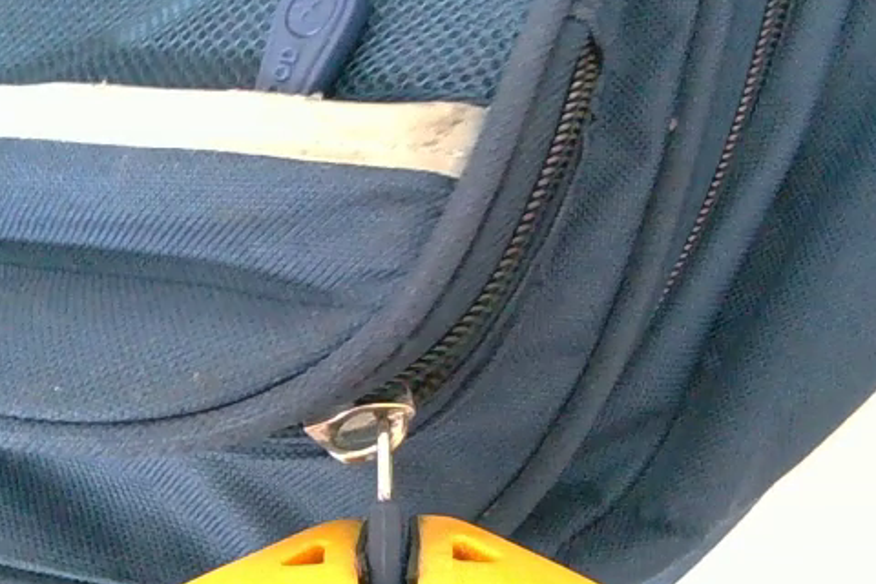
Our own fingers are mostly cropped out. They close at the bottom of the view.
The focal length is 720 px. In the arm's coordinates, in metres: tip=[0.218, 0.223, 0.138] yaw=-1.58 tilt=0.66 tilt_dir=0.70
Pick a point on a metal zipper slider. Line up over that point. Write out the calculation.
Metal zipper slider: at (364, 431)
Where the gripper would land: (461, 512)
Offset right in the picture ≈ -0.004 m
Offset up in the picture ≈ 0.017 m
Picture right, in the arm's axes = (cos(yaw), sin(yaw)) = (cos(-1.58), sin(-1.58)) = (-0.009, -1.000)
Picture up, in the arm's axes = (-sin(yaw), cos(yaw)) = (1.000, -0.009)
Move = offset right * picture right + offset up * picture up = -0.004 * (-0.009, -1.000) + 0.017 * (1.000, -0.009) = (0.017, 0.004) m
Target = tip + move = (0.218, 0.223) + (0.017, 0.004) = (0.235, 0.227) m
Length of the move = sqrt(0.017^2 + 0.004^2) = 0.017 m
Already lined up (within 0.02 m)? 0.017 < 0.02, so yes
